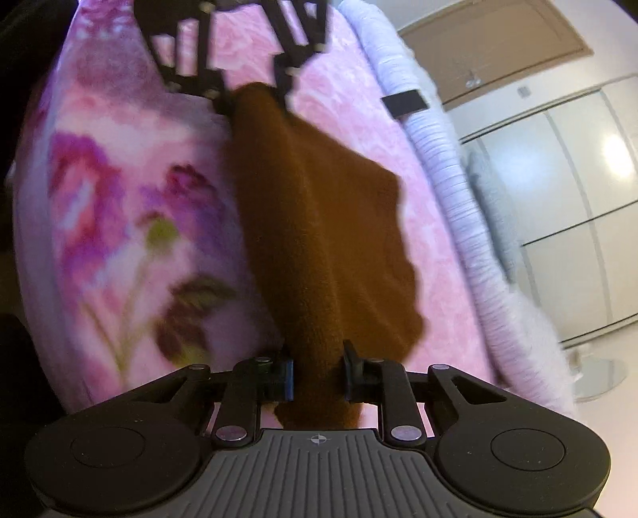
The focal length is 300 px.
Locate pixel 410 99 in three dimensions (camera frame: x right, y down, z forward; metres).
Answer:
(0.244, -0.497, 0.690)

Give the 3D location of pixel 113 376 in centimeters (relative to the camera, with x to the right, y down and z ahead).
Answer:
(-8.5, 4.0, 9.4)

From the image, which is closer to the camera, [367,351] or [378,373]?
[378,373]

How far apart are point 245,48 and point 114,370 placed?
34.6 centimetres

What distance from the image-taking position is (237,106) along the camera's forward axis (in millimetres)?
180

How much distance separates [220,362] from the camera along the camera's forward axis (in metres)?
0.14

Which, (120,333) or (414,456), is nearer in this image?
(414,456)

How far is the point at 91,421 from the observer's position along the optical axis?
50 millimetres

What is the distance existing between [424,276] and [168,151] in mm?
395

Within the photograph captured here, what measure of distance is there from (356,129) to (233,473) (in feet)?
1.61

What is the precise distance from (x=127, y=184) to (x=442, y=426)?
169 mm

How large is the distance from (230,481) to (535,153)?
91.92 inches

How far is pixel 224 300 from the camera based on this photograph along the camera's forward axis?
0.499ft

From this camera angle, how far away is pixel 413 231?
0.48 m

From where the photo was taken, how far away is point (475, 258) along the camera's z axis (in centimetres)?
63.4

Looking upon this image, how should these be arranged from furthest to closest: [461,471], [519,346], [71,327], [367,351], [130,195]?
[519,346], [367,351], [130,195], [71,327], [461,471]

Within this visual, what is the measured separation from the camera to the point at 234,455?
0.168 feet

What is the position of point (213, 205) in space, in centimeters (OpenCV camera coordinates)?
(-6.5, -4.4, 16.6)

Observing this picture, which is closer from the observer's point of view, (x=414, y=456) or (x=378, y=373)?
(x=414, y=456)

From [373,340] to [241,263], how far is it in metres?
0.12

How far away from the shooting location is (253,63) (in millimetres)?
260

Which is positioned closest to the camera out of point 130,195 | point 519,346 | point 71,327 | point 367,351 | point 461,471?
point 461,471

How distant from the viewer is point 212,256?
0.508 ft
